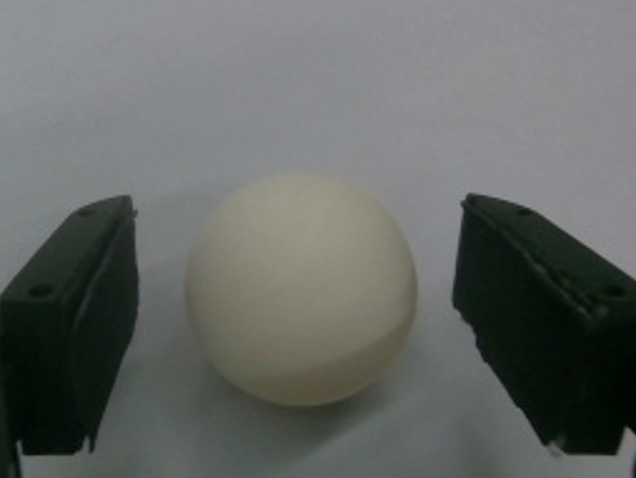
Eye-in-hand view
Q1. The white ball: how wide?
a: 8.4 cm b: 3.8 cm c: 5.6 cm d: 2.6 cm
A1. b

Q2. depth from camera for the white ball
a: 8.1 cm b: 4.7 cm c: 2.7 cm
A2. a

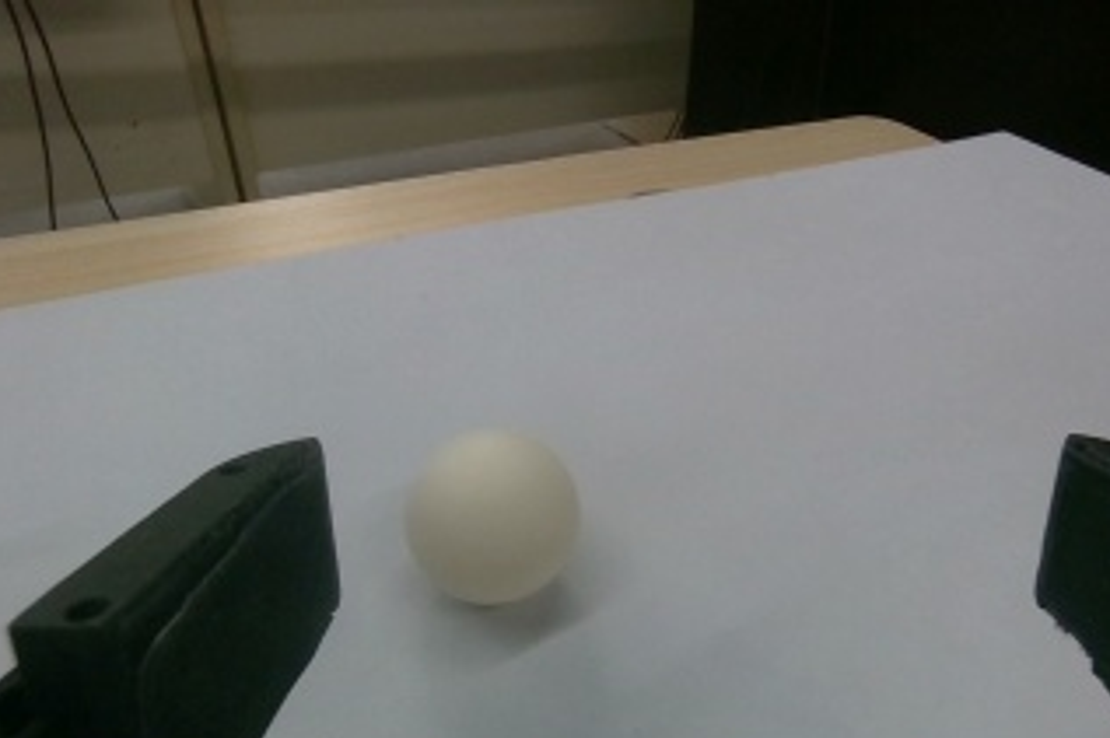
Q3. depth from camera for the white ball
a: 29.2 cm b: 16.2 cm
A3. b

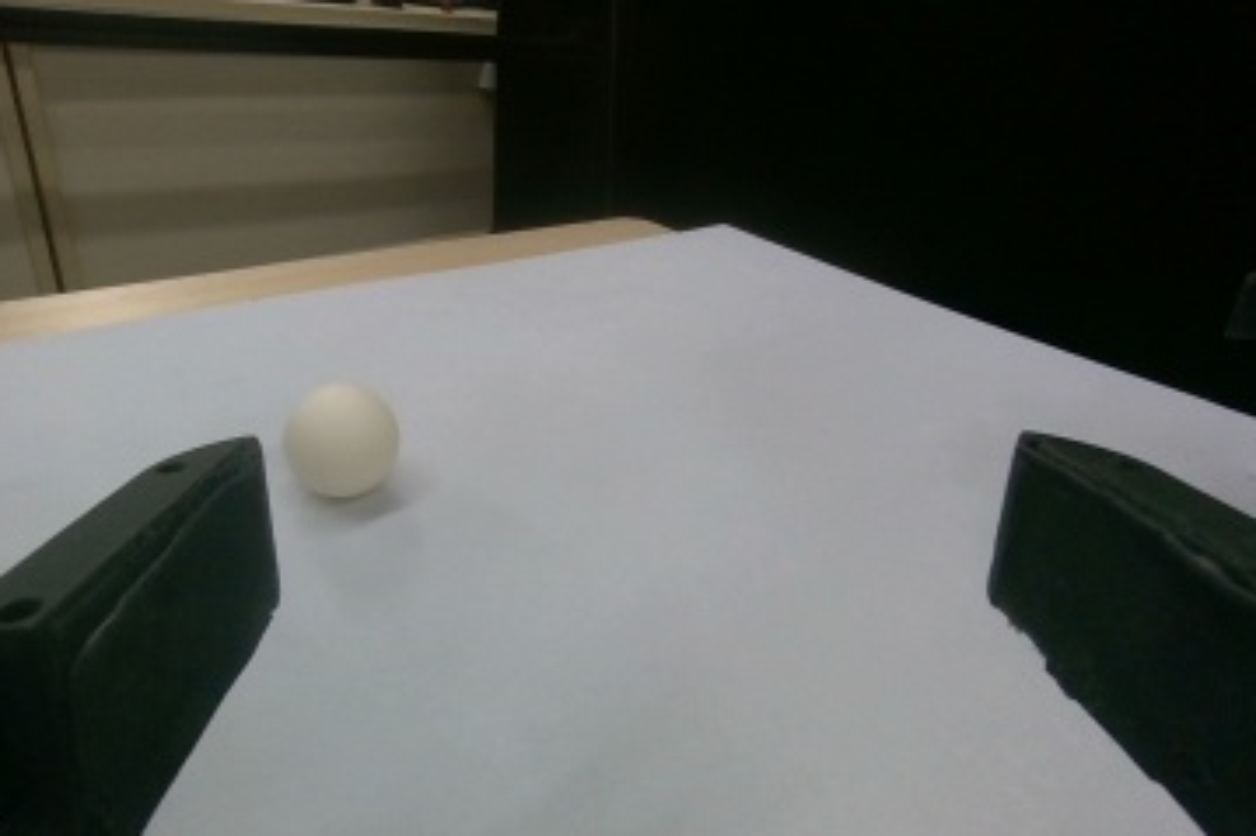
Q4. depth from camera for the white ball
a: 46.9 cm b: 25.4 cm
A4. b

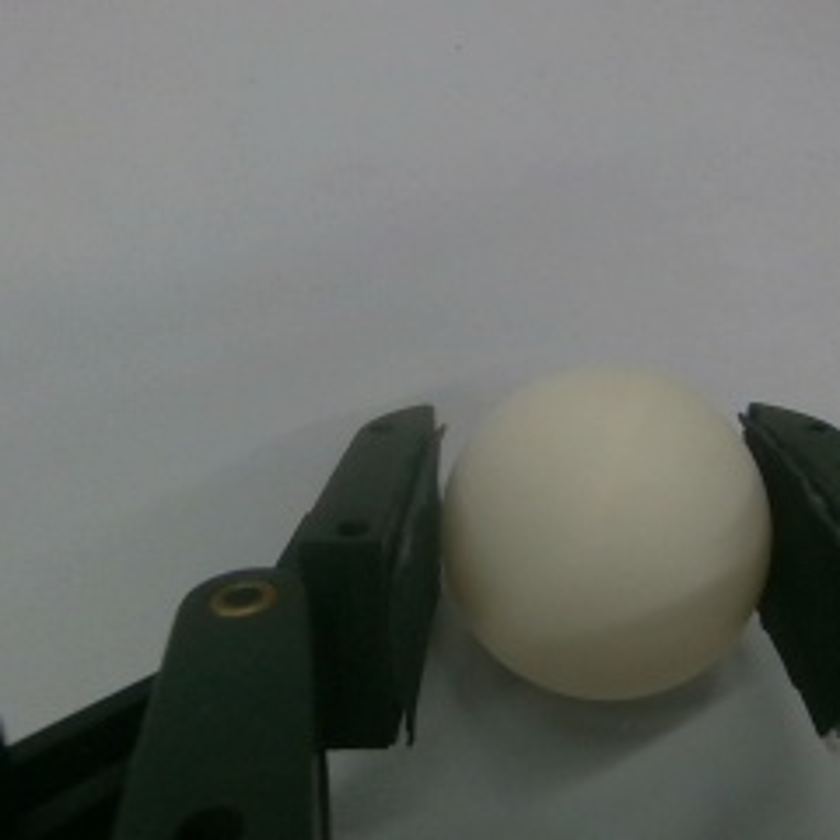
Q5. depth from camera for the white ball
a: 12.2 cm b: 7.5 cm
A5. b

